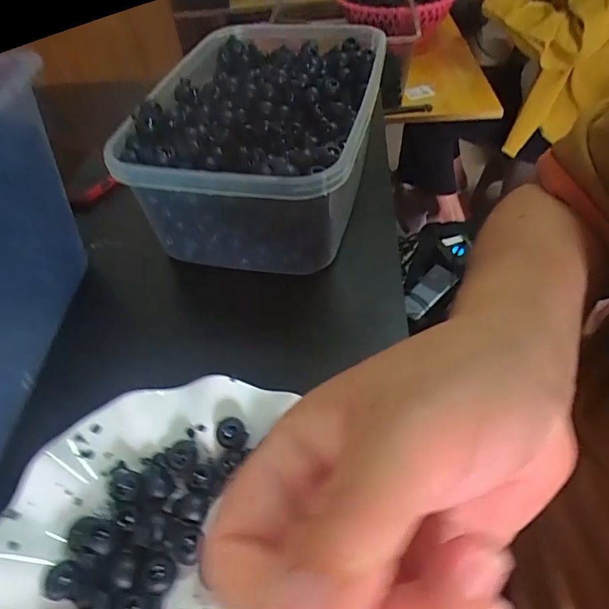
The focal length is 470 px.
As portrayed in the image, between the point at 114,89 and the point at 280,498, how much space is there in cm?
62.8

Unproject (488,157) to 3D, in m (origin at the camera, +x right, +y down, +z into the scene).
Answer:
(0.518, -0.414, 1.328)

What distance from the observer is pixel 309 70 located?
1.260 feet

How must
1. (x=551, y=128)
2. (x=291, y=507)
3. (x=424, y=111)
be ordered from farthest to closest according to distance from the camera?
(x=551, y=128), (x=424, y=111), (x=291, y=507)

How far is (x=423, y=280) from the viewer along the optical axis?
845 millimetres

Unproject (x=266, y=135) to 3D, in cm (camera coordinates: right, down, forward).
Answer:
(-2.9, -13.0, 36.3)

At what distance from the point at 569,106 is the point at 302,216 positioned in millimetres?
1017

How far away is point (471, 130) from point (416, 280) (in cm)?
56.5

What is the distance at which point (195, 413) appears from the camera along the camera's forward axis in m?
0.259

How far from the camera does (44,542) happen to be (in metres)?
0.222

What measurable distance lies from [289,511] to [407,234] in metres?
1.321

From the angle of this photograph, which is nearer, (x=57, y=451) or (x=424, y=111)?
(x=57, y=451)

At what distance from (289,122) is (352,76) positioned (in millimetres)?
68

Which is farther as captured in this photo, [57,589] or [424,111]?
[424,111]

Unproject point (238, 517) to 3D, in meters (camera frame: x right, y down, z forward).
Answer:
(-0.017, 0.055, 0.122)

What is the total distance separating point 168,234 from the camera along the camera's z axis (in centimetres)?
33.7

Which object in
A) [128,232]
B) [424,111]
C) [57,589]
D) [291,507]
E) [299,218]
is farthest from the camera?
[424,111]

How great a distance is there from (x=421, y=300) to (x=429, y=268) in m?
0.086

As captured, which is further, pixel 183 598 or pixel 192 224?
pixel 192 224

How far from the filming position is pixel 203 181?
280mm

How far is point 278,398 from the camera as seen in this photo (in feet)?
0.843

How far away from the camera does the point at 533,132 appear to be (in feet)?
3.408

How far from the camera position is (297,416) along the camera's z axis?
139 mm
